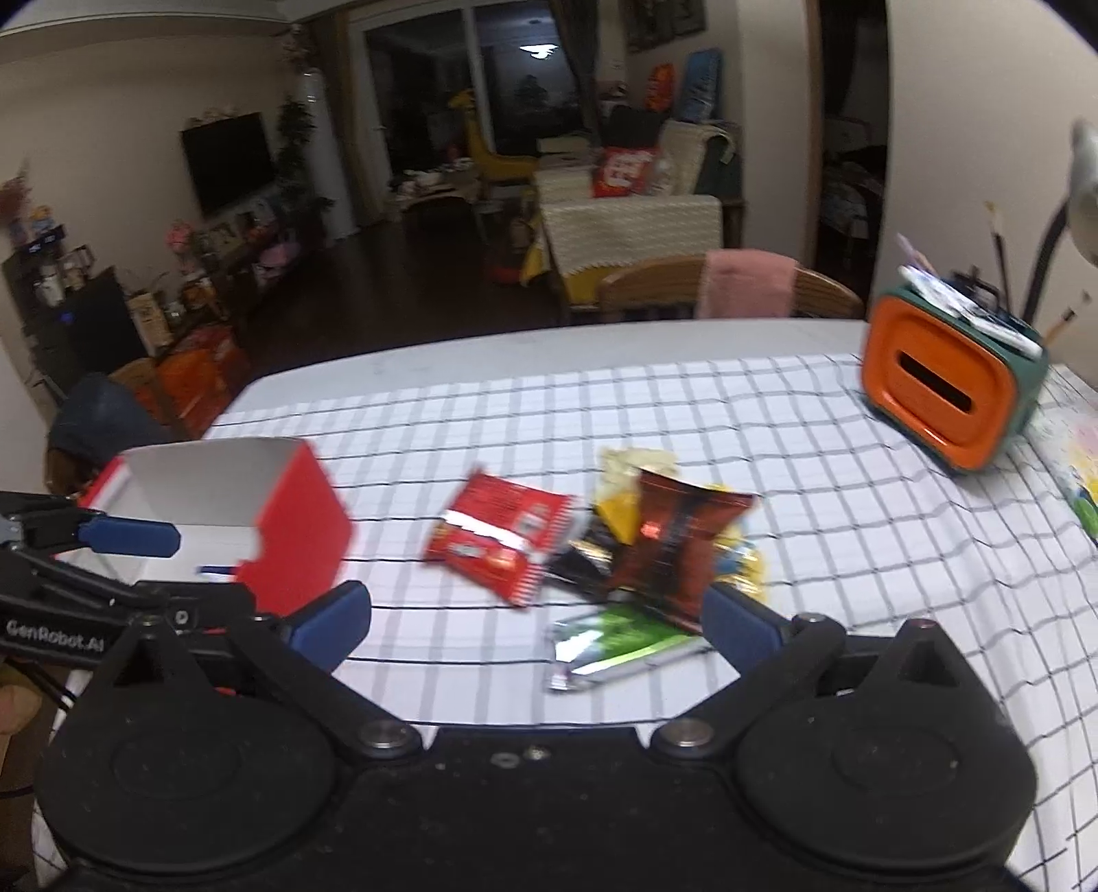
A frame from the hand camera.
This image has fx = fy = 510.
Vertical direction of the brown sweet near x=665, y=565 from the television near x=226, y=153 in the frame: down
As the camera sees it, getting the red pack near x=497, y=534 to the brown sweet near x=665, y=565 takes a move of 4.3 inches to the right, 0.4 inches down and 3.1 inches back.
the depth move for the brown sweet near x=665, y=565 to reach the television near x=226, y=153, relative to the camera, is farther
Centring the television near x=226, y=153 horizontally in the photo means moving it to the right.
